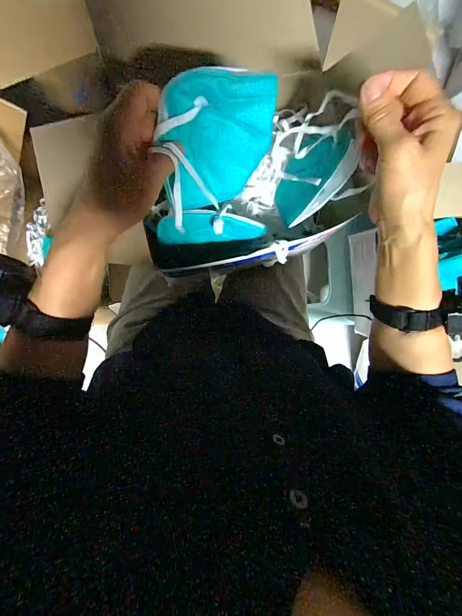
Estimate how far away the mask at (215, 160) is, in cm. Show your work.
Endpoints: (181, 73), (181, 232)
Actual span ≈ 15.2 cm
Span in the image = 232 − 73 = 159 px
Focal length ≈ 280 px
Depth = focal length × actual span ÷ span in the image = 280 × 15.2 ÷ 159 = 26.8 cm
